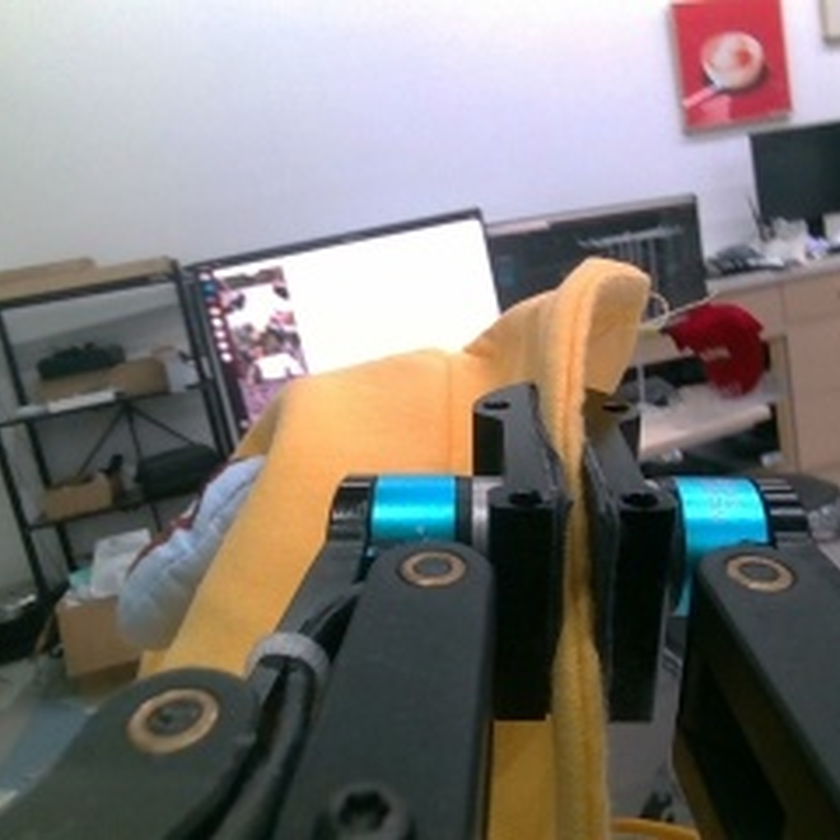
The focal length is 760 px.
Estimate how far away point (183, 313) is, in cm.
270.2
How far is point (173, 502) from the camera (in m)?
2.751
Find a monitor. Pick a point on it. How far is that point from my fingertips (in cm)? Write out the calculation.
Where the fingertips would meet: at (541, 470), depth ~ 11.4 cm
Monitor: at (824, 166), depth ~ 299.5 cm
Ahead = object depth - fingertip depth = 299.5 - 11.4 = 288.1 cm
Right of the fingertips ~ 136.7 cm
Down from the fingertips ~ -101.2 cm
Distance = sqrt(ahead**2 + right**2 + down**2) = sqrt(288.1**2 + 136.7**2 + (-101.2)**2) = 334.6 cm
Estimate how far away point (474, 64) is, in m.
2.850
